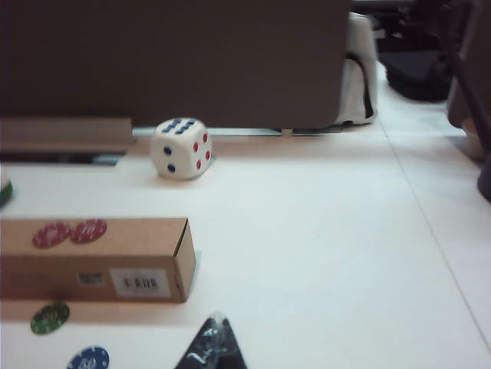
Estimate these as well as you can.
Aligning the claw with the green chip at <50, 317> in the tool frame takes 21 cm to the left and 24 cm down.
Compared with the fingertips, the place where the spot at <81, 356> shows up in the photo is lower.
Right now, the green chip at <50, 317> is 37 cm from the gripper tips.
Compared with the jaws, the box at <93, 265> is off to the left.
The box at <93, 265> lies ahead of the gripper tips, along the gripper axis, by 20 cm.
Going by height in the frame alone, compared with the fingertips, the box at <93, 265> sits higher.
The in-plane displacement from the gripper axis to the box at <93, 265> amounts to 16 cm to the left and 18 cm down.
